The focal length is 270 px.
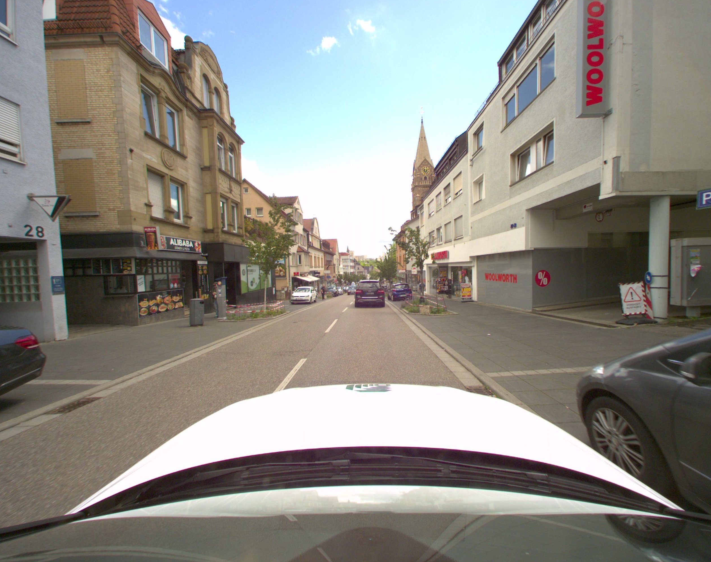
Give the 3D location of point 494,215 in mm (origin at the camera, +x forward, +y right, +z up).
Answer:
(13239, 6905, 3188)

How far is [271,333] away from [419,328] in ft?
15.9

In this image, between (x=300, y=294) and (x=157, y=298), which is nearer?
(x=157, y=298)

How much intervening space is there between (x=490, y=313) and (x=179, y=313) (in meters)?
14.0

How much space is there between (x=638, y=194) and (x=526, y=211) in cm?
395

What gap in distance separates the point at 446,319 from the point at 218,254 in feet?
40.8

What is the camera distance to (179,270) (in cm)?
1320

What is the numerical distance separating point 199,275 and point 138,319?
14.0 ft

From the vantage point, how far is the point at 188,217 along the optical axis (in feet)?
46.3

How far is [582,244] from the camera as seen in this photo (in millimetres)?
10822

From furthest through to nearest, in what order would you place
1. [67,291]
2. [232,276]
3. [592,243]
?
[232,276], [592,243], [67,291]

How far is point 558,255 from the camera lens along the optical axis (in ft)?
35.8

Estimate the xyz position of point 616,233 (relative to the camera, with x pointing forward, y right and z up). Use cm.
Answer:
(1203, 1189, 212)

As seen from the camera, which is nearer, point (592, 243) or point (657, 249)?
point (657, 249)

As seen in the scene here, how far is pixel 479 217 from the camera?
15.0m

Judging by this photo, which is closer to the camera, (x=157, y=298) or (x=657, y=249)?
(x=657, y=249)

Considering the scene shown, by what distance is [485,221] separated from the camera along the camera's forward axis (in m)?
14.4

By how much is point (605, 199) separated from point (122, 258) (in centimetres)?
1567

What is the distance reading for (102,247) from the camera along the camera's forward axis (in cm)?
1072

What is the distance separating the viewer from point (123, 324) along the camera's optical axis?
10.8 metres

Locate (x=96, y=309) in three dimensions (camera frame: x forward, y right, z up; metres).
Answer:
(10.81, -9.84, -1.07)

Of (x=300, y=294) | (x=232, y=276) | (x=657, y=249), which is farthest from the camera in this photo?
(x=300, y=294)

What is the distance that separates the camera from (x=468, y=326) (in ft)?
28.1
